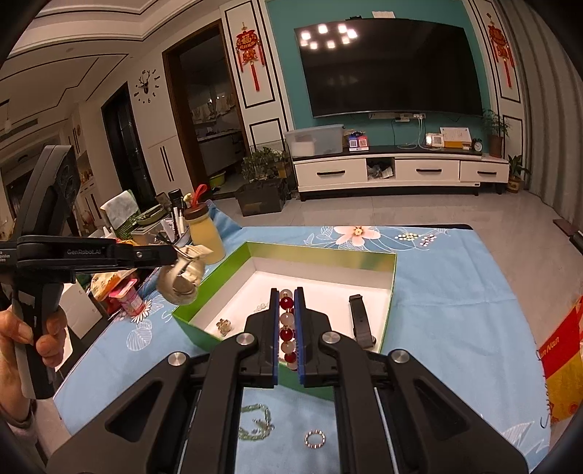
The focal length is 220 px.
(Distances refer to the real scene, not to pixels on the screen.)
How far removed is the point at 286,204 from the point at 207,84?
10.539ft

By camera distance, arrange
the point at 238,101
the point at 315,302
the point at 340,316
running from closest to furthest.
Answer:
the point at 340,316 < the point at 315,302 < the point at 238,101

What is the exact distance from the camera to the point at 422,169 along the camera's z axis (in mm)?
1526

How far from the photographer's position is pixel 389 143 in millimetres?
1790

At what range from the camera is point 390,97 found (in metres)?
1.516

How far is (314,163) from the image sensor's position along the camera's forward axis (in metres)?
1.767

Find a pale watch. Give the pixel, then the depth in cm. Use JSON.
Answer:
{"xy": [182, 279], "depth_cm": 19.7}

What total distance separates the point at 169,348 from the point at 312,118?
2.066m

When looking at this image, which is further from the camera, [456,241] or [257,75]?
[257,75]

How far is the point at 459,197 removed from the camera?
1.516 meters

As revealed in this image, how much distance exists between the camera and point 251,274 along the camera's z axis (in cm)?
44.4

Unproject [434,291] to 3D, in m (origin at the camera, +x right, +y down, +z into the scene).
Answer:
(0.239, 0.089, 0.304)

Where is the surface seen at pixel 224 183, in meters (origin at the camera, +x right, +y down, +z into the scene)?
(-0.990, -0.843, 3.333)

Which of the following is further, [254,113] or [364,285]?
[254,113]

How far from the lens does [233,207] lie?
7.499ft

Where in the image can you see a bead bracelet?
(287, 328)

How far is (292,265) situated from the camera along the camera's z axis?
40.3 centimetres

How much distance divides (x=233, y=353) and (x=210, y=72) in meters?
4.535

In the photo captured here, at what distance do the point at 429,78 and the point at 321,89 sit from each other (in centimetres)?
101.4

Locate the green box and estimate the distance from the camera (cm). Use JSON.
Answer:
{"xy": [321, 257], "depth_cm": 36.5}
